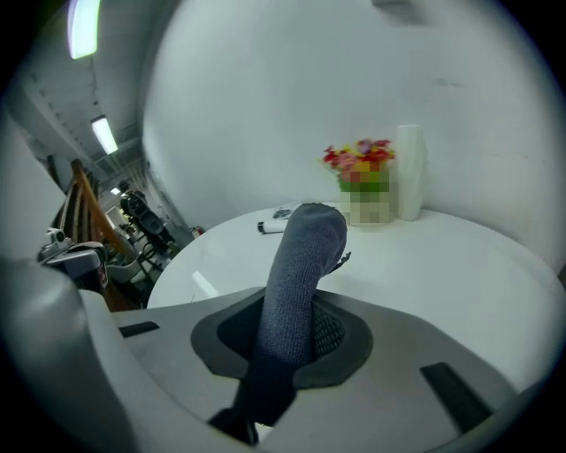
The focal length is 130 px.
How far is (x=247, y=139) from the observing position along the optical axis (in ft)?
1.540

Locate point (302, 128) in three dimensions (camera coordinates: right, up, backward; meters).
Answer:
(0.051, 0.279, -0.345)

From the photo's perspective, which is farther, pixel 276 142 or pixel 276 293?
pixel 276 142

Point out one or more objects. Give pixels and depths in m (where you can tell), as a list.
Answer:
- tabletop (460, 257)
- cloth (299, 274): 0.083 m

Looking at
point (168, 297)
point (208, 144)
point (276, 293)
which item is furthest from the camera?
point (208, 144)

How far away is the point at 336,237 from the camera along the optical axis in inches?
4.24

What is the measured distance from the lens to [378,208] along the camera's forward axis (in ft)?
0.857

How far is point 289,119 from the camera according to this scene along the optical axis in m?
0.346

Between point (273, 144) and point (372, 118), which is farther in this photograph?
point (273, 144)

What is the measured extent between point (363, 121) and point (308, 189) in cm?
26.7

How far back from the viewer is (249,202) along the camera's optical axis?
69.5cm

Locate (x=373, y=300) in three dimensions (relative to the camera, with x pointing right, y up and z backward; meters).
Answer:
(0.133, -0.115, -0.163)

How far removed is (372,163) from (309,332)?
0.266m

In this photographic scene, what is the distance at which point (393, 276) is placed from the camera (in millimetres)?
178

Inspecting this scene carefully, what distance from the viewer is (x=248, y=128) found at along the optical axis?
43.7 centimetres

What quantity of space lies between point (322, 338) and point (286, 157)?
0.468 meters

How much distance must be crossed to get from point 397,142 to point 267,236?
1.280 ft

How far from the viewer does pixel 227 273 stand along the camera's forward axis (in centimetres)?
30.6
